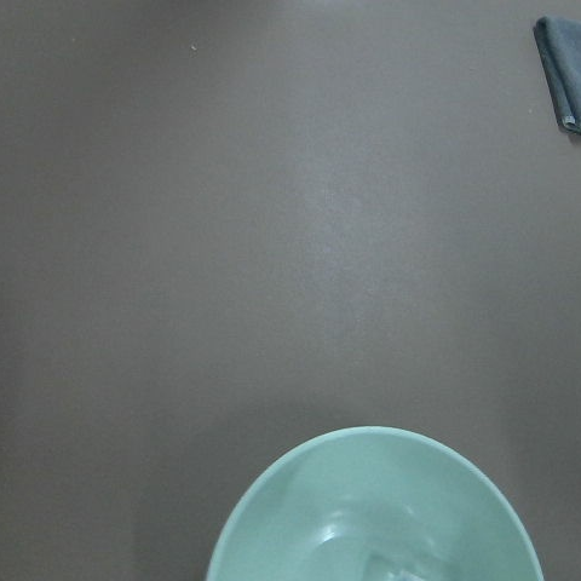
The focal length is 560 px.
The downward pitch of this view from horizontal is 63°.
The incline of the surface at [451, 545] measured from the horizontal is 61°.
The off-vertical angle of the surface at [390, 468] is 32°.
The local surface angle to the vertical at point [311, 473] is 29°.
